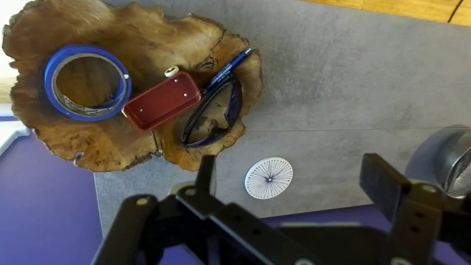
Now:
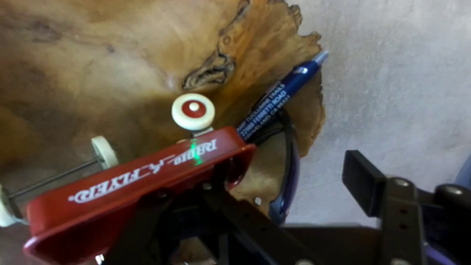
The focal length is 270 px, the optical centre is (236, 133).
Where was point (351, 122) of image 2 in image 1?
[302, 96]
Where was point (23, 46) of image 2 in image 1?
[145, 50]
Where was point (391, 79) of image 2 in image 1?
[334, 73]
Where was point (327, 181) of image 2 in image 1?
[285, 129]
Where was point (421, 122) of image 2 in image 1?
[367, 104]
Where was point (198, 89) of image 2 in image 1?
[201, 70]
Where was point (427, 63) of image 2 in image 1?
[367, 65]
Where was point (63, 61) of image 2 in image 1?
[156, 55]
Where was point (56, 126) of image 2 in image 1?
[151, 78]
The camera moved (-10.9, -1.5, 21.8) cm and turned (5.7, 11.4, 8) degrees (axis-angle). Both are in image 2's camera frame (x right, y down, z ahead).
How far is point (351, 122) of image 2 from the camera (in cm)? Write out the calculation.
Match in image 1: (302, 96)
Lens distortion: small
With the camera's turn undone = (302, 96) rotated by (-5.7, -11.4, -8) degrees = (243, 119)
Shift in x = 243 - 351 = -108 px
Pixels from centre = 243 - 236 = 7 px
Depth = (focal length * move right - pixels from centre * move ahead) / shift = (270 * (-10.9) - 7 * 21.8) / (-108) = (-2943 - 152.6) / (-108) = -3095.6 / (-108) = 28.7 cm
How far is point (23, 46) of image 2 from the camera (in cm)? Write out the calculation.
Match in image 1: (145, 50)
Lens distortion: small
With the camera's turn undone = (145, 50) rotated by (-5.7, -11.4, -8) degrees = (73, 90)
Shift in x = 73 - 23 = 50 px
Pixels from centre = 73 - 236 = -163 px
Depth = (focal length * move right - pixels from centre * move ahead) / shift = (270 * (-10.9) - (-163) * 21.8) / 50 = (-2943 - (-3553.4)) / 50 = 610.4 / 50 = 12.2 cm
